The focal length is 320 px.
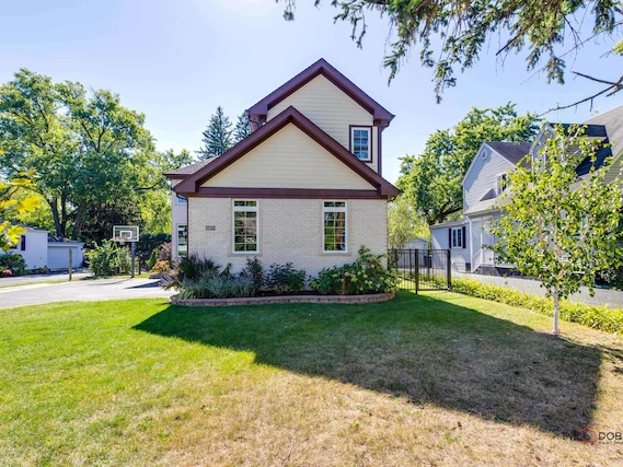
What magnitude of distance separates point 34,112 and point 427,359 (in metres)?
41.2

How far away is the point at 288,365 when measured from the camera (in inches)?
202

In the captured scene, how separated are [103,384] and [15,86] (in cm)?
3900

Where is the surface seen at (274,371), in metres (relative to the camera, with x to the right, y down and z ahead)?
(-0.57, 2.12, 4.93)

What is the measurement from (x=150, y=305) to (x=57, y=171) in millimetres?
26794

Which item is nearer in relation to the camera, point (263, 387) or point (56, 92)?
point (263, 387)

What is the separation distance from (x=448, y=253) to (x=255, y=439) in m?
10.7

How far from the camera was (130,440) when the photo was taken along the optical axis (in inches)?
131

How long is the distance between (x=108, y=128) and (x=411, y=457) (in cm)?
3984

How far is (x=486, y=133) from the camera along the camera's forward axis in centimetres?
2854

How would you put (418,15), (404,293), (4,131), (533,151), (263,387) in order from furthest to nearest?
(4,131) → (533,151) → (404,293) → (418,15) → (263,387)

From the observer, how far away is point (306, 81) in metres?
13.3

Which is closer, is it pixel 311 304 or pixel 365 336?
pixel 365 336

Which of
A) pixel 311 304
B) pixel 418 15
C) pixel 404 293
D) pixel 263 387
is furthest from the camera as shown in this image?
pixel 404 293

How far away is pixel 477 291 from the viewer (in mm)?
11354

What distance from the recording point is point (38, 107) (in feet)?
104

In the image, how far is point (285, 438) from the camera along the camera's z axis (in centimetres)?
336

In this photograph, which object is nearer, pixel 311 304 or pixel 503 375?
pixel 503 375

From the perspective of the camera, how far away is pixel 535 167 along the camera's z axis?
681 centimetres

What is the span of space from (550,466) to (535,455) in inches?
5.6

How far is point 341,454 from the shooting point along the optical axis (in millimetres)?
3131

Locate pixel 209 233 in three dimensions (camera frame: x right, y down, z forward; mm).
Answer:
(-3509, 2, 11157)

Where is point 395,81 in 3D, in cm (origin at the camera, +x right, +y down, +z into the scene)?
(166, -298, 626)
